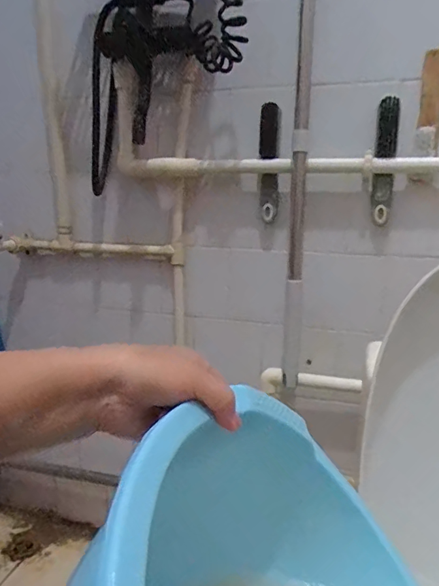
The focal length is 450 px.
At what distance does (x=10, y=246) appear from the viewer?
0.98 m

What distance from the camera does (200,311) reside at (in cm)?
98.6

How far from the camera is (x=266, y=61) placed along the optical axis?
0.80 meters

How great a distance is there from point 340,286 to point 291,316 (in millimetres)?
108

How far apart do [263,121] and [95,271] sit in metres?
0.47

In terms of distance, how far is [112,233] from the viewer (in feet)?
3.55

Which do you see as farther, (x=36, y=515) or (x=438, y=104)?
(x=36, y=515)

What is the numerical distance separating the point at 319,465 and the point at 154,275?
643 millimetres

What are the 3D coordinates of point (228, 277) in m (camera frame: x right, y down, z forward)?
(0.018, -0.032, 0.951)

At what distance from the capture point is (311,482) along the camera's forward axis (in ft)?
1.38

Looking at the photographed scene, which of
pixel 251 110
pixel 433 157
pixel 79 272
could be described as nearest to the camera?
pixel 433 157

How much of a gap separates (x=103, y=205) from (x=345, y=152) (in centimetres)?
52.4

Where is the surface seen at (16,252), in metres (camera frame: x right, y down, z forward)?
(-0.448, -0.089, 0.999)

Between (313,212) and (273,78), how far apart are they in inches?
9.81

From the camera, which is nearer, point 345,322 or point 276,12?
point 276,12

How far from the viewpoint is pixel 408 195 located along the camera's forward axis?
79.6 cm

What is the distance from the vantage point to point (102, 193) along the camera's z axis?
38.60 inches

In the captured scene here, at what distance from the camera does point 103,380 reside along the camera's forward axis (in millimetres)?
292

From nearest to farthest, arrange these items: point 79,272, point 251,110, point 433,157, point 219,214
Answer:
point 433,157
point 251,110
point 219,214
point 79,272

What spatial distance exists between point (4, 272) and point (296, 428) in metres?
0.86

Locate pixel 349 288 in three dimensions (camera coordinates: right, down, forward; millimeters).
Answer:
(246, -9, 857)

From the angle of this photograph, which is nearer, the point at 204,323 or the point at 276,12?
the point at 276,12

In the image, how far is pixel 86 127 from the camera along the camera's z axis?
40.94 inches
